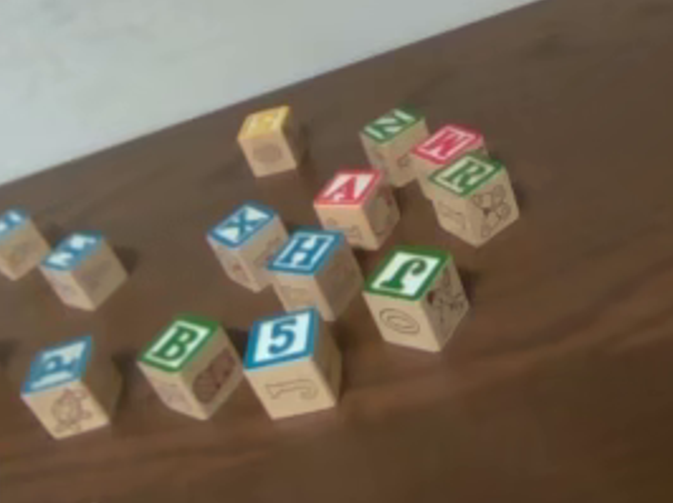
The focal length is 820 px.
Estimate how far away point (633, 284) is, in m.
0.339
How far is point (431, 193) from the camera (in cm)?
40.4
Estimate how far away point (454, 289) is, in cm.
34.8
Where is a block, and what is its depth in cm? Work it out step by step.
Pixel: (188, 360)
Opposite edges: (161, 334), (226, 399)
Size in the image = sqrt((226 - 161)^2 + (399 - 334)^2) = 92 px
True size: about 4.0 cm
Distance from the camera = focal length * true size / size in the image = 820 * 4.0 / 92 = 35.7 cm
